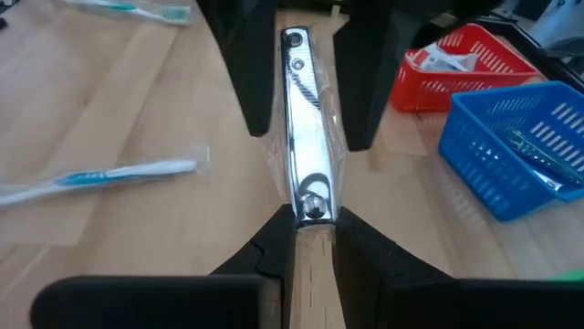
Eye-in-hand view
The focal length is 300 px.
Point to a chrome nail clipper. <306, 101>
Give me the depth of the point at <184, 175>. In inches, please. Number only. 9.1
